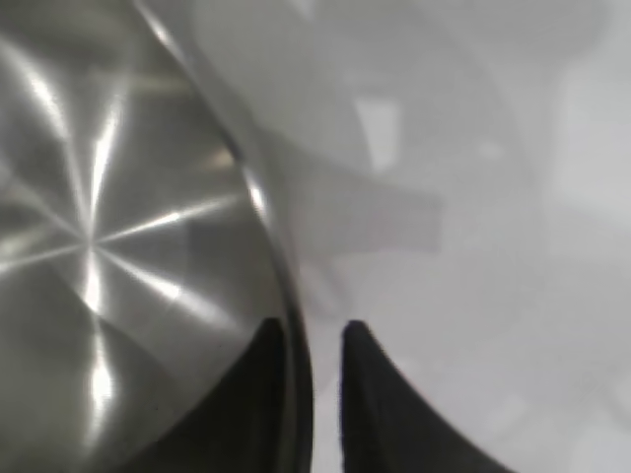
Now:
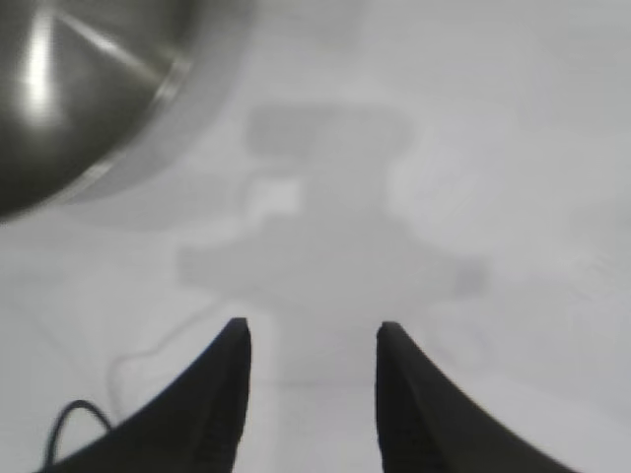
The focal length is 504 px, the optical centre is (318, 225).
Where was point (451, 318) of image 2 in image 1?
out of view
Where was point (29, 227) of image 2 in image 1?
out of view
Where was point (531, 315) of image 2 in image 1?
out of view
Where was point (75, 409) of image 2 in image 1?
out of view
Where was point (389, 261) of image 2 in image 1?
out of view
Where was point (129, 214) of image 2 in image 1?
out of view
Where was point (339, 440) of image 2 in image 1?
out of view
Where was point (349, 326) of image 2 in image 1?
out of view
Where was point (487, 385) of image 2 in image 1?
out of view
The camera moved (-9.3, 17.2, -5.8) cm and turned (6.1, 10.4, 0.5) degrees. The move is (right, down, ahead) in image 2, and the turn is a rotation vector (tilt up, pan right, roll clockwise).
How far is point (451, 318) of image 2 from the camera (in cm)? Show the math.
In image 1: out of view, so can't triangulate
Depth by eye ≈ 28.9 cm
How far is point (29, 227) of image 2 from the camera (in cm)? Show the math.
In image 1: out of view, so can't triangulate
Depth by eye ≈ 29.7 cm
